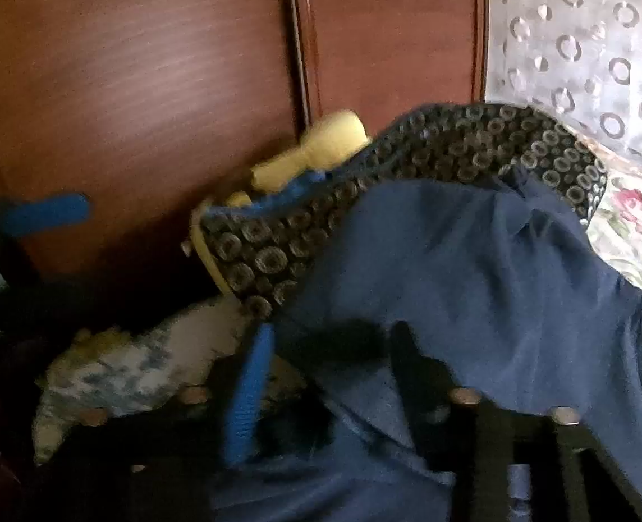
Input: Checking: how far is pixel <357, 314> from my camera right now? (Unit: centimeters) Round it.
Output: It's 12 centimeters away.
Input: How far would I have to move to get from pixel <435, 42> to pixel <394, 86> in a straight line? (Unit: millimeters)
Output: approx 213 millimeters
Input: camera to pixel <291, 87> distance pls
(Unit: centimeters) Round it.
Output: Estimated at 73 centimeters.
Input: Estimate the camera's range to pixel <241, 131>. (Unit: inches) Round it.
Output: It's about 29 inches away.
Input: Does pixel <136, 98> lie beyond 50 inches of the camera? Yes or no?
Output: no
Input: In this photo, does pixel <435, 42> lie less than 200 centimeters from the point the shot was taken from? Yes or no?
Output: yes
